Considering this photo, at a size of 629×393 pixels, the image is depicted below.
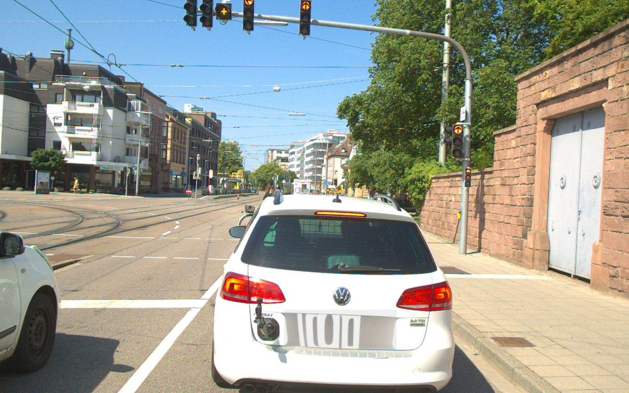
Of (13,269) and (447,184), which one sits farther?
(447,184)

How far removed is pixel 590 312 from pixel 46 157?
218ft

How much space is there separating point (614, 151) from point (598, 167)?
1076 mm

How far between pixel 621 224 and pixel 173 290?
6.61m

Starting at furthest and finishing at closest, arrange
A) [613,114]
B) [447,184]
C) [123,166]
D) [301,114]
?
1. [123,166]
2. [301,114]
3. [447,184]
4. [613,114]

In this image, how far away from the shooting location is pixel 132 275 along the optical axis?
9.77 m

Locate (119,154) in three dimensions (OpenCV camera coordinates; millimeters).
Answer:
(-24707, -5014, 73144)

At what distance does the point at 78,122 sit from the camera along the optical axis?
69869 mm

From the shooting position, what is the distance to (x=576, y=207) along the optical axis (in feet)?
34.6

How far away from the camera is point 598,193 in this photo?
975cm

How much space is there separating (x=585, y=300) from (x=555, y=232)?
12.0ft

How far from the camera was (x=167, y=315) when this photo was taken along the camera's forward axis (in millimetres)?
6756

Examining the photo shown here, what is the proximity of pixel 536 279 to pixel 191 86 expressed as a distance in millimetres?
35643

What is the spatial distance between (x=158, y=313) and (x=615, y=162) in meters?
6.90

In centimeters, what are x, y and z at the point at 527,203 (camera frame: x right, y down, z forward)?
(447, 13, 1208)

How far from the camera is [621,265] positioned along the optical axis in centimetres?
842

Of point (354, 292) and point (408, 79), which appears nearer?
point (354, 292)

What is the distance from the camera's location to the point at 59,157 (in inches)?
2566

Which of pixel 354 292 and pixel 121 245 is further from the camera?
pixel 121 245

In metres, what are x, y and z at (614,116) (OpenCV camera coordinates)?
(4.59, -1.17, 8.79)

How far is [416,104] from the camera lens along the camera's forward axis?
2546 centimetres

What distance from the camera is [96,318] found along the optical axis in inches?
259

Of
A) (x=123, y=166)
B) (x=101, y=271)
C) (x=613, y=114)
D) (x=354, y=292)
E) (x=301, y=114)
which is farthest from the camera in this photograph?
(x=123, y=166)
